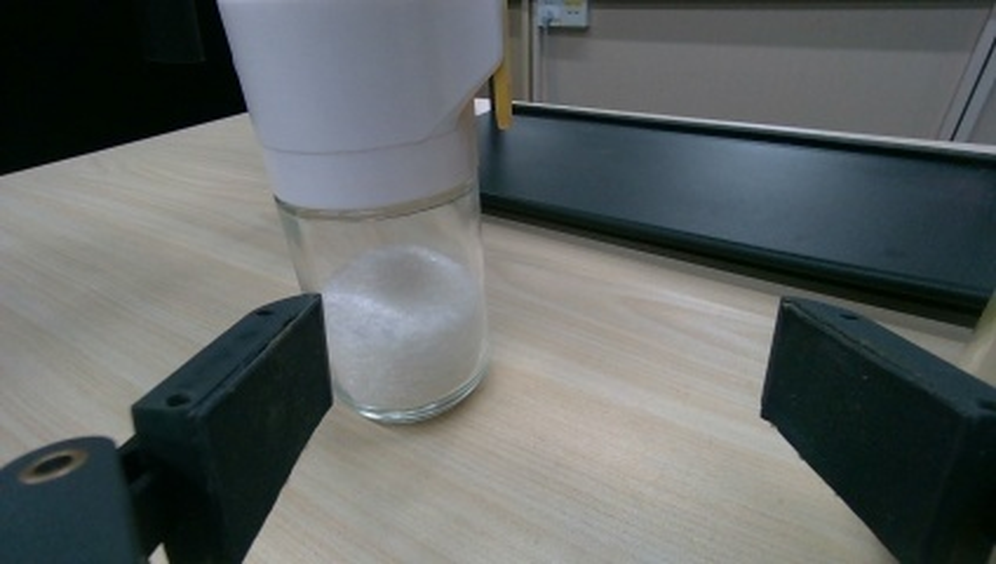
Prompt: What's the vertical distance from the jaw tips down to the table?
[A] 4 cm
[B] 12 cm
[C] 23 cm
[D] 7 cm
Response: D

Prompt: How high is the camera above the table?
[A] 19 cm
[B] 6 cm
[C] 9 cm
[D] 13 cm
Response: D

